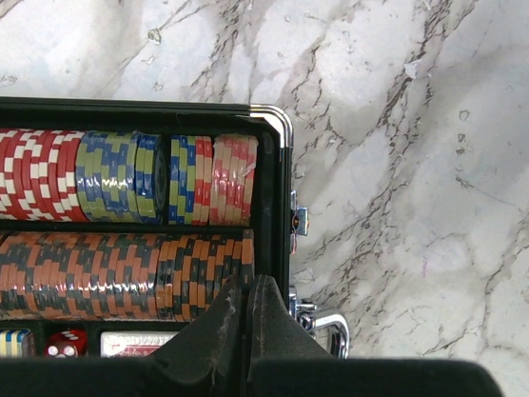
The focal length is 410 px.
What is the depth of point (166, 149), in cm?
17.4
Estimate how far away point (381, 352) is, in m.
0.23
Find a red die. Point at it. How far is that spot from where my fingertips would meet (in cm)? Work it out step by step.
Where the fingertips would meet: at (252, 285), depth ~ 14.9 cm
Red die: at (68, 342), depth ~ 18.9 cm
Forward = object depth - fingertip depth = 18.9 - 14.9 = 4.0 cm
Right of the fingertips ~ -8.7 cm
Down from the fingertips ~ 3.1 cm
Total distance = sqrt(forward**2 + right**2 + down**2) = sqrt(4.0**2 + (-8.7)**2 + 3.1**2) = 10.1 cm
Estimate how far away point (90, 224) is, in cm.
18.7
